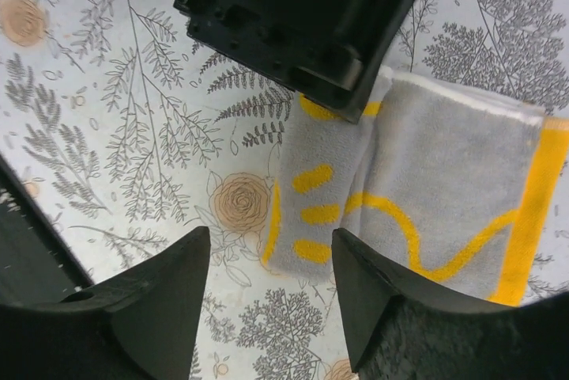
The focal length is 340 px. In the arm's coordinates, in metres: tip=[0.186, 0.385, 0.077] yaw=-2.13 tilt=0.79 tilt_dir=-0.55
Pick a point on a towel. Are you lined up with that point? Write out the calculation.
Towel: pixel (432, 177)
Going straight down, the gripper lands at: (272, 212)
Gap right in the image ~ 0.099 m
Gap up in the image ~ 0.022 m
Image right, in the arm's axes = (cos(yaw), sin(yaw)) = (cos(-2.13), sin(-2.13)) = (-0.531, -0.848)
Image up, in the arm's axes = (-sin(yaw), cos(yaw)) = (0.848, -0.531)
Move = gap right * image right + gap up * image up = 0.099 * (-0.531, -0.848) + 0.022 * (0.848, -0.531) = (-0.034, -0.096) m
Goal = tip + move = (0.186, 0.385) + (-0.034, -0.096) = (0.152, 0.289) m
Length of the move = sqrt((-0.034)**2 + (-0.096)**2) = 0.102 m
Lined up (within 0.02 m)? 0.102 >= 0.02, so no
